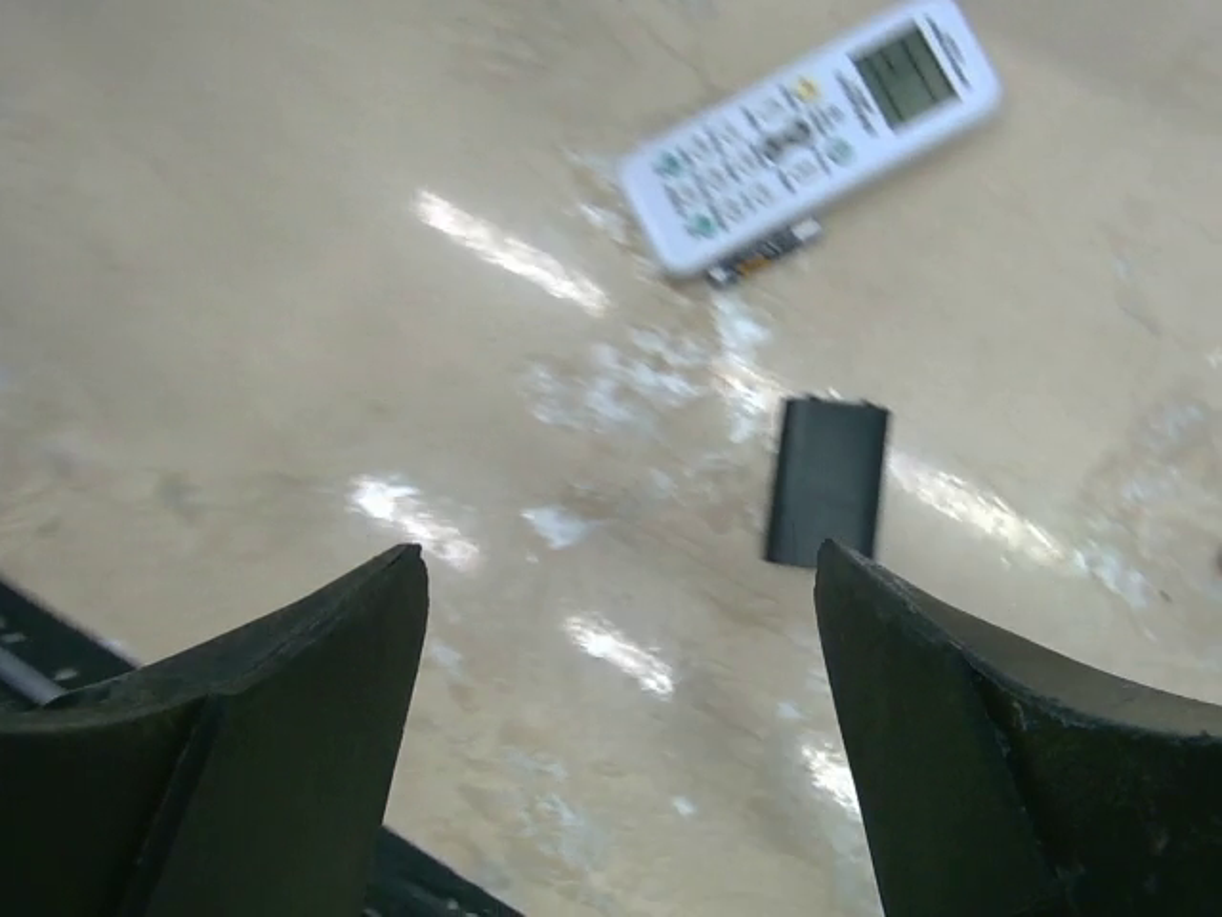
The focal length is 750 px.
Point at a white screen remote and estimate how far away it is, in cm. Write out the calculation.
Location: (810, 132)
Edge pixels: (642, 225), (979, 42)
Size in pixels = √((979 − 642)² + (225 − 42)²) = 383 px
Real size ≈ 13.0 cm
Distance from the camera = focal length × real size ÷ size in pixels = 750 × 13.0 ÷ 383 = 25.5 cm
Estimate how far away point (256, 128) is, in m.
0.30
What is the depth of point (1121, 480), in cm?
26.8
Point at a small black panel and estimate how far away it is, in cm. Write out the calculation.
Location: (827, 480)
Edge pixels: (818, 552), (836, 400)
Size in pixels = √((836 − 818)² + (552 − 400)²) = 153 px
Real size ≈ 5.6 cm
Distance from the camera = focal length × real size ÷ size in pixels = 750 × 5.6 ÷ 153 = 27.5 cm
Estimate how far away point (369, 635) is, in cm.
11.4
